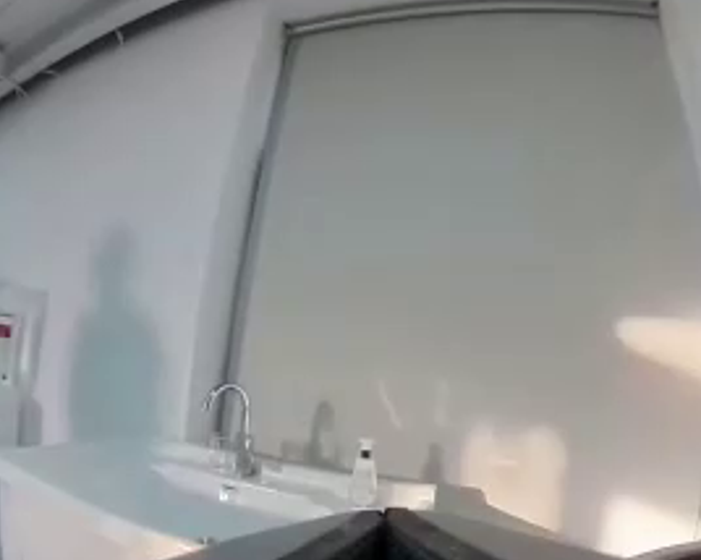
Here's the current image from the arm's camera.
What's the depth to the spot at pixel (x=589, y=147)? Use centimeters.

Approximately 116.4 centimeters

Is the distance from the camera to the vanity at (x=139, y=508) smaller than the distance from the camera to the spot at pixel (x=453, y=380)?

Yes

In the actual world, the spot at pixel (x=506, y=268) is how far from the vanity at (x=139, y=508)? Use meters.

Approximately 1.120 meters

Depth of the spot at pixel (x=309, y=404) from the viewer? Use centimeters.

Approximately 119.1 centimeters

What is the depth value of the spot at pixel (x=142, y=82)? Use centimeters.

Approximately 174.6 centimeters

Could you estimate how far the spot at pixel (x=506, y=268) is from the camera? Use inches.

Approximately 44.7 inches

